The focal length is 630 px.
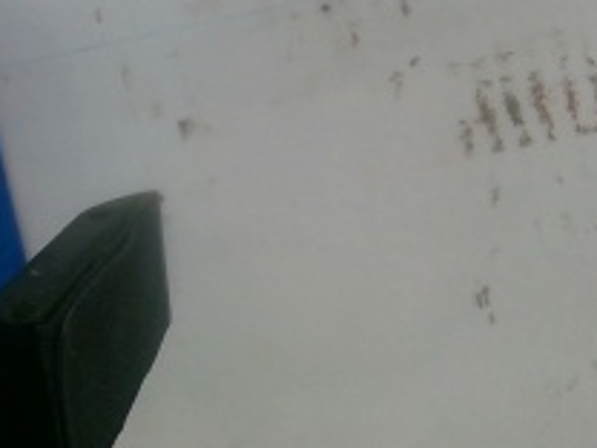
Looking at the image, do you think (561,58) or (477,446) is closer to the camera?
(561,58)

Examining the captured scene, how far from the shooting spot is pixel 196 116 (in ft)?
0.854

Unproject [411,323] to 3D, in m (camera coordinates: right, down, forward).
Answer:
(0.049, 0.042, 0.269)

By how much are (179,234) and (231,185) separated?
3.1 centimetres

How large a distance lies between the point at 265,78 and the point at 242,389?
0.135 metres

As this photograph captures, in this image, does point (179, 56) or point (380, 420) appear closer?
point (179, 56)

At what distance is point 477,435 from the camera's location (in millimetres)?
275

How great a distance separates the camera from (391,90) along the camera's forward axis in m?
0.252

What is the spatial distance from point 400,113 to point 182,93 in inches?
3.58

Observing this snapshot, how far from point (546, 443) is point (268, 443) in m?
0.123

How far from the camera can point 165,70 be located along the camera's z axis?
0.847 ft

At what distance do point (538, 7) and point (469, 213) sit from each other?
88mm

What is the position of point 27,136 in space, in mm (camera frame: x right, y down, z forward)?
(-115, -37, 267)

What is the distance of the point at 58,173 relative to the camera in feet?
0.882

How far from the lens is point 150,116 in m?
0.262

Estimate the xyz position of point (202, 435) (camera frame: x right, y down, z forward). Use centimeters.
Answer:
(-4.2, 9.3, 28.5)

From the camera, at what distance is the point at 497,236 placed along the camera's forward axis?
0.851ft

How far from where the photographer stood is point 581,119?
24.8cm

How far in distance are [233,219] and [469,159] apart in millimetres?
102

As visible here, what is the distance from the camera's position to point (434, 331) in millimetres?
269
